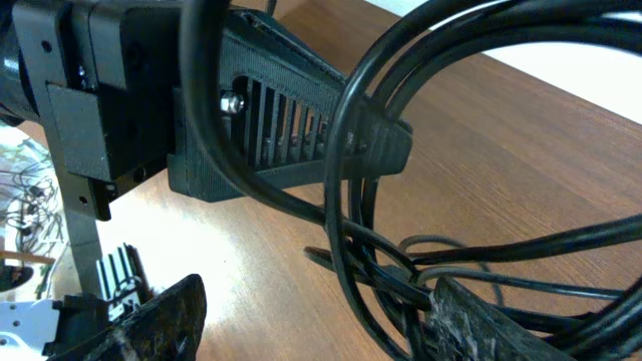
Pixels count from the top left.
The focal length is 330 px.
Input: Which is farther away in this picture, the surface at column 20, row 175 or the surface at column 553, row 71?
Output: surface at column 20, row 175
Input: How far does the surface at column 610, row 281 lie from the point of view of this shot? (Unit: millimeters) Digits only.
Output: 372
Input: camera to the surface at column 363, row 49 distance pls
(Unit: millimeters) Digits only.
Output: 715
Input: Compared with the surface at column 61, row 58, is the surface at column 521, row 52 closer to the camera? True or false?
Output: false
